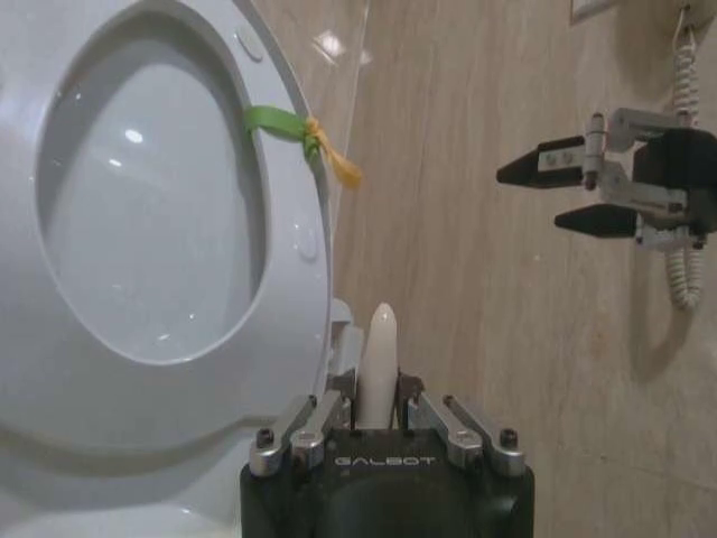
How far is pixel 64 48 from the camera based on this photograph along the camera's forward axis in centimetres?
30.7

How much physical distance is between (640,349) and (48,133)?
67.5 centimetres

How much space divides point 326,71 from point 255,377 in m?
0.73

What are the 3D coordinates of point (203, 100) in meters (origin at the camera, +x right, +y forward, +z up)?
(-0.195, 0.450, 0.162)

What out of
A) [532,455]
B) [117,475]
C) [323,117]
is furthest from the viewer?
[323,117]

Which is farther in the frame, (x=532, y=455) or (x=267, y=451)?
(x=532, y=455)

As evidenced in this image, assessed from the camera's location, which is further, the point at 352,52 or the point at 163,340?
the point at 352,52

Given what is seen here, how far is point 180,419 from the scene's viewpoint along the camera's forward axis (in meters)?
0.35

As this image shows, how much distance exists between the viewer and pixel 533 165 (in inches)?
9.49

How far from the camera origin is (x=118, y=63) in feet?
1.25

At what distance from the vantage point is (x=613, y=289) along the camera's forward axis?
0.50 m

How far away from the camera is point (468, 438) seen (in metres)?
0.12

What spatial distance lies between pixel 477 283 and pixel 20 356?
599 millimetres

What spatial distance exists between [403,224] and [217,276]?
0.47 metres

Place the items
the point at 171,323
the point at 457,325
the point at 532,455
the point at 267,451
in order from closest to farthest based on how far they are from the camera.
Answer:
the point at 267,451 → the point at 171,323 → the point at 532,455 → the point at 457,325

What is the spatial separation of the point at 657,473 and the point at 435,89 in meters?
0.66

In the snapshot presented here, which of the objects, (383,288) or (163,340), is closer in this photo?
(163,340)

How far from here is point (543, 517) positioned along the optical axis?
503 millimetres

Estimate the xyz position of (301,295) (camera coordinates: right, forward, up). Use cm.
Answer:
(-6.7, 42.3, -1.9)

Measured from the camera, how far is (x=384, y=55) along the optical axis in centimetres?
97.9

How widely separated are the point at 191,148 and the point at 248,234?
0.10m

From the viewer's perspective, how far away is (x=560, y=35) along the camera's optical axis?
24.90 inches

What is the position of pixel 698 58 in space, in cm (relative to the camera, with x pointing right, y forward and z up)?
(46.3, 48.5, 22.0)
